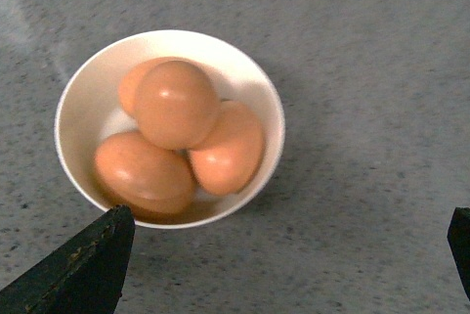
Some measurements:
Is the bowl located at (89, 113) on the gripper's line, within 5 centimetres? No
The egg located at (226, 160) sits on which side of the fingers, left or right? Left
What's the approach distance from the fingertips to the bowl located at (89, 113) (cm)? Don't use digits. Twelve centimetres
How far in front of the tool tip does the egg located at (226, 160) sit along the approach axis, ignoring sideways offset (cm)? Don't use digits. Ten centimetres
